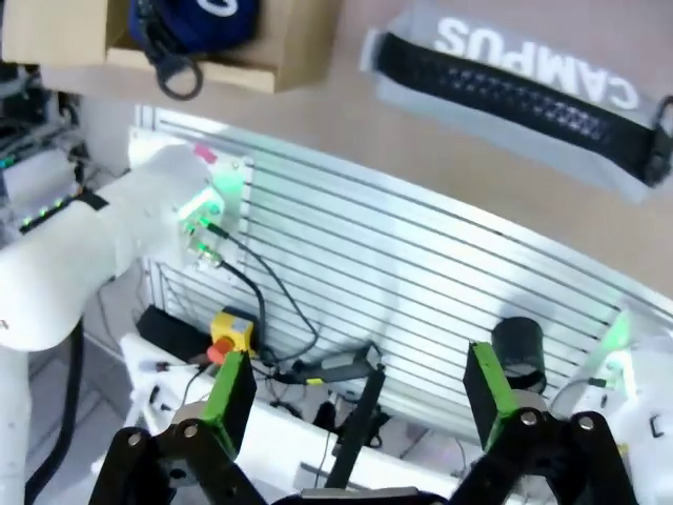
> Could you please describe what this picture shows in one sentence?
A gripper with green-lined fingers is held above a workspace with a slotted metal plate, white robot arm parts, cables, a grey pouch with lettering on it, and an open cardboard box holding a dark blue item.
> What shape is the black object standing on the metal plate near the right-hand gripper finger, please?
Roughly cylindrical
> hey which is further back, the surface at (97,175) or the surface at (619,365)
surface at (97,175)
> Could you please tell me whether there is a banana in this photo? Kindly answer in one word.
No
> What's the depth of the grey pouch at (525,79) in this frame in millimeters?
179
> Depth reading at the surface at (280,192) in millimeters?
542
